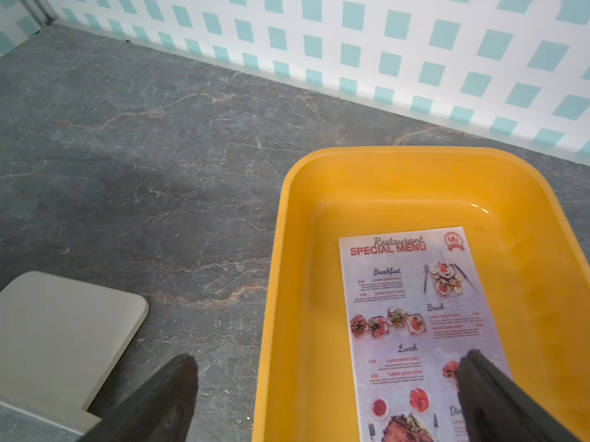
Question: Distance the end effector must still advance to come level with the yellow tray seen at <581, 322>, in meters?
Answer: About 0.105 m

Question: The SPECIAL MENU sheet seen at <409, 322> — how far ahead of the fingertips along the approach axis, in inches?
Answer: About 5.4 in

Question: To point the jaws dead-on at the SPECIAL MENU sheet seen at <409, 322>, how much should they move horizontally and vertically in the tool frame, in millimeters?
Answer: Right by 79 mm; down by 117 mm

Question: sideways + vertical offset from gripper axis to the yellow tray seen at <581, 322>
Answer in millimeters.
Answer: Right by 204 mm; down by 83 mm

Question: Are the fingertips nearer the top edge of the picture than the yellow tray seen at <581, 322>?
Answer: No

